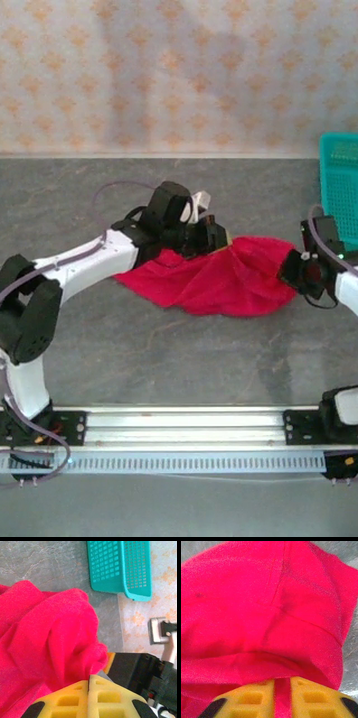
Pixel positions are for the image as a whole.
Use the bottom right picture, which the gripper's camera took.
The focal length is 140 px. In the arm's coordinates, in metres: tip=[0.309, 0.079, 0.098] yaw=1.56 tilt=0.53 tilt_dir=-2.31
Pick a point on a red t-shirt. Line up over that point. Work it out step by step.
Red t-shirt: at (255, 603)
Spot straight below the gripper: (311, 650)
Error right in the picture ≈ -0.043 m
Error up in the picture ≈ 0.054 m
Picture right, in the arm's axes = (cos(yaw), sin(yaw)) = (cos(1.56), sin(1.56)) = (0.011, 1.000)
Picture up, in the arm's axes = (-sin(yaw), cos(yaw)) = (-1.000, 0.011)
Move = error right × picture right + error up × picture up = -0.043 × (0.011, 1.000) + 0.054 × (-1.000, 0.011) = (-0.054, -0.042) m
New position = tip + move = (0.309, 0.079) + (-0.054, -0.042) = (0.255, 0.037) m
Length of the move = √((-0.054)² + (-0.042)²) = 0.068 m
Already lined up (within 0.02 m)? 0.068 ≥ 0.02, so no
